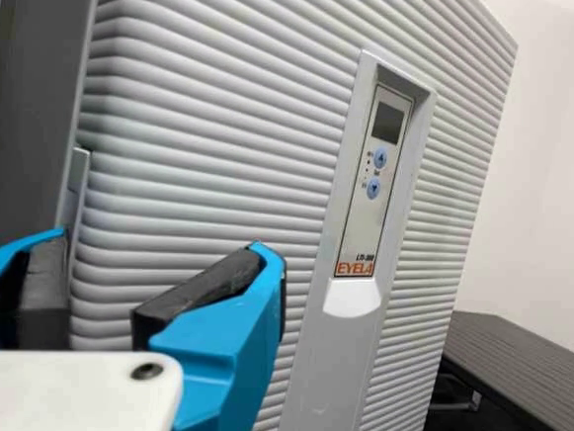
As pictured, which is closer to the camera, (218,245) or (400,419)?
(218,245)

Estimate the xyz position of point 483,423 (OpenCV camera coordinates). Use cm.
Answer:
(25.8, 27.3, 59.3)

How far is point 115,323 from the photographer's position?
182 mm

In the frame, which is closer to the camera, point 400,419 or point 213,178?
point 213,178

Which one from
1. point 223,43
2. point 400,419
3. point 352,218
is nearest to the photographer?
point 223,43

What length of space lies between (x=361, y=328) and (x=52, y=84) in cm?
22.7

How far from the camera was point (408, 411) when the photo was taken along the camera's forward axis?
376mm

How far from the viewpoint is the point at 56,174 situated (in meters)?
0.195

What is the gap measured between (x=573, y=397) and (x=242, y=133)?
0.423 m

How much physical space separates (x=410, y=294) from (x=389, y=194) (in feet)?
0.291

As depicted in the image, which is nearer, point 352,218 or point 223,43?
point 223,43

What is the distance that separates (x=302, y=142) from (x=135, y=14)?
96 millimetres

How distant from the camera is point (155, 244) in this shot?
185 millimetres

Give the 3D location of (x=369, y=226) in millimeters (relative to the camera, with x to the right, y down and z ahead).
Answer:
(53, 7, 283)

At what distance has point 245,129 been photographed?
0.661 feet

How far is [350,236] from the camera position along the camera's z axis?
27.0 centimetres

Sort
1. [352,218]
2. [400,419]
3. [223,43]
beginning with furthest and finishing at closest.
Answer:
[400,419] > [352,218] > [223,43]

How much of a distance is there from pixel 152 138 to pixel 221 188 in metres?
0.039

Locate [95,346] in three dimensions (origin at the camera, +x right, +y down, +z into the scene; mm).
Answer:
(-76, 52, 178)

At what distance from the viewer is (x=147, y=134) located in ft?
0.569

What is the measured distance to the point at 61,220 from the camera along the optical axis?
187 millimetres

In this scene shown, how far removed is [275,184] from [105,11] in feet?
0.336

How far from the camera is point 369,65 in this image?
246 millimetres
